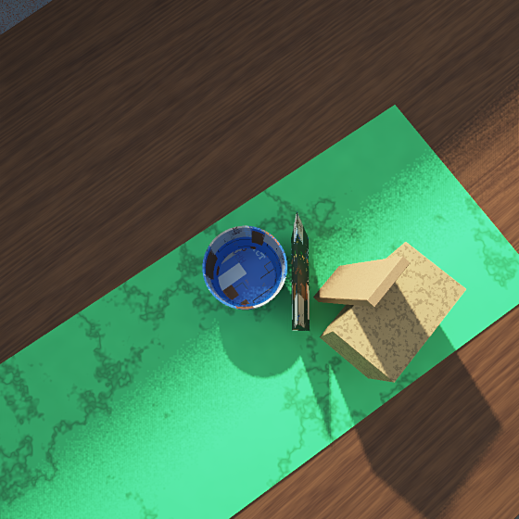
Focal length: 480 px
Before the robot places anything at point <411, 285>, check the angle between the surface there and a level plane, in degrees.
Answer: 0 deg
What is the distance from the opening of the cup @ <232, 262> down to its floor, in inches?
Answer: 2 inches
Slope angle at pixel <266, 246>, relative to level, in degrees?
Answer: 78 deg
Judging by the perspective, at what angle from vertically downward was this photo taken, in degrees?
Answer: 12 deg
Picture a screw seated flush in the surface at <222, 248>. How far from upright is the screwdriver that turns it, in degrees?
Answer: 78 deg
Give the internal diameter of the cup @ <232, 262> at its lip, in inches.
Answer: 3 inches
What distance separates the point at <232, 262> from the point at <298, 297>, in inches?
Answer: 5 inches
